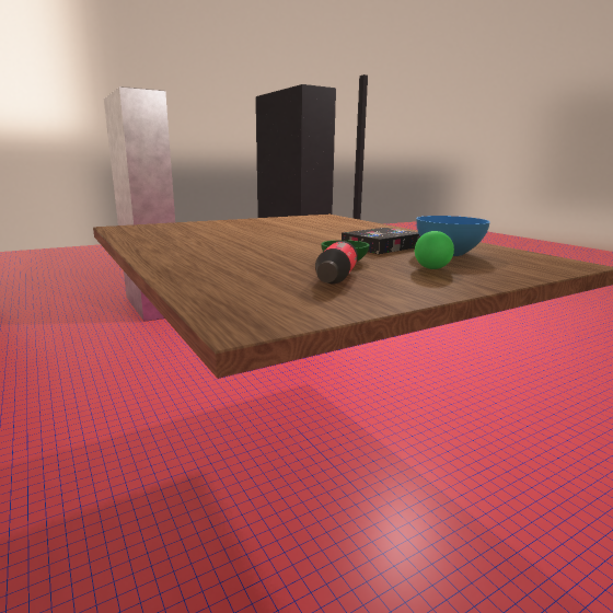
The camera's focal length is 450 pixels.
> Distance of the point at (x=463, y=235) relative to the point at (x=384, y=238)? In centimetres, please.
15.3
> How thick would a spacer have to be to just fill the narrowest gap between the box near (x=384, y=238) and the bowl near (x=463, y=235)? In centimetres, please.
1.6
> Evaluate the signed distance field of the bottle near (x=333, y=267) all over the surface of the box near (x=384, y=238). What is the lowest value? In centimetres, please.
17.2
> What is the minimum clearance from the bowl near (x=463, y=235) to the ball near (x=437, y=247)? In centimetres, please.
6.4
